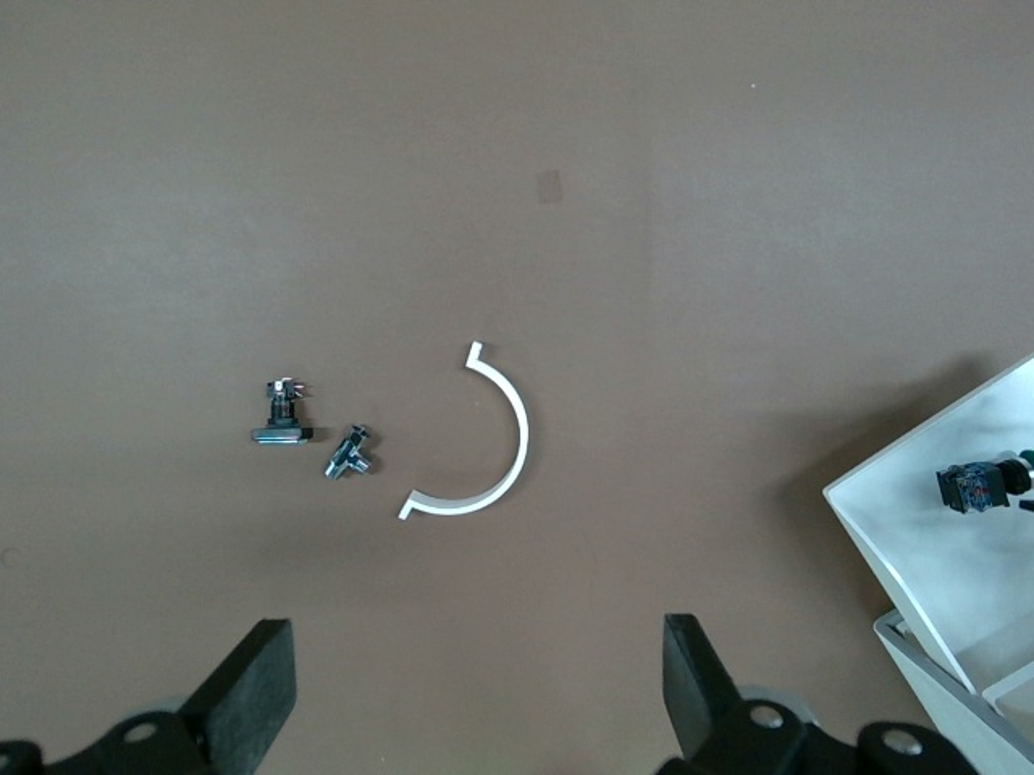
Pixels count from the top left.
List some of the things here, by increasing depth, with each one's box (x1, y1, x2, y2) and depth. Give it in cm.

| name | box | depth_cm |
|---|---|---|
| black mechanical part | [937, 450, 1034, 513] | 53.2 |
| white open box | [824, 358, 1034, 775] | 61.5 |
| small metal cross connector | [252, 378, 313, 444] | 62.3 |
| small metal cross connector | [325, 425, 370, 480] | 62.9 |
| white curved plastic part | [399, 341, 528, 520] | 63.8 |

